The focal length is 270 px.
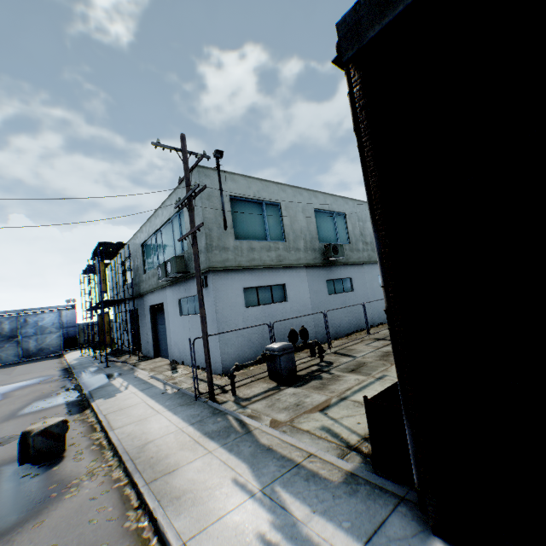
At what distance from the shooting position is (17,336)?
3353cm

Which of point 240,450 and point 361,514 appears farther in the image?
point 240,450

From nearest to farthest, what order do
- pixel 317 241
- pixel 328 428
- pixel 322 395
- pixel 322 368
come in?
pixel 328 428
pixel 322 395
pixel 322 368
pixel 317 241

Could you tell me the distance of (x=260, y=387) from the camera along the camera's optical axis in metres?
10.2

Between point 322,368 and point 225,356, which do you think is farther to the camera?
point 225,356

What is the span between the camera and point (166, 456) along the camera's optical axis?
6.20m

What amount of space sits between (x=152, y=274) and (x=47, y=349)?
27506mm

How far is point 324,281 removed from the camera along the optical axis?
1781cm

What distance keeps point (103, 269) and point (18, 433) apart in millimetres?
12650

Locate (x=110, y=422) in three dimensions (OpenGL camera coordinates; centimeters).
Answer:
(-520, -479, -874)

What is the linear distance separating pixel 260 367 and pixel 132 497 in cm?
833

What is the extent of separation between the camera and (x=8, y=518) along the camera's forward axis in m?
5.16

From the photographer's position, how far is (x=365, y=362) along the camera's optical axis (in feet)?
38.2

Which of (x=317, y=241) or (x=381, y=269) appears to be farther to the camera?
(x=317, y=241)

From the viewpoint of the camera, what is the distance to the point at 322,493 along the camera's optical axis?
4414 mm

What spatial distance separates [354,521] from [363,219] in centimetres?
2036

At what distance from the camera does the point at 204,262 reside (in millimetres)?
12914

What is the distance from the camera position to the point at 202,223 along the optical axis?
934cm

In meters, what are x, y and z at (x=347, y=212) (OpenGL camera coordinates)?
(5.60, 4.58, -20.48)

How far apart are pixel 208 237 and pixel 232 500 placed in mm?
10214

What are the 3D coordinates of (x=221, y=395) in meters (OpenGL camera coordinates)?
(-1.87, -4.45, -9.91)

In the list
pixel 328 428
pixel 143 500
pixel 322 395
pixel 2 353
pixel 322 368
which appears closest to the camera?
pixel 143 500

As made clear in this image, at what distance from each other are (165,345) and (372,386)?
49.6 ft
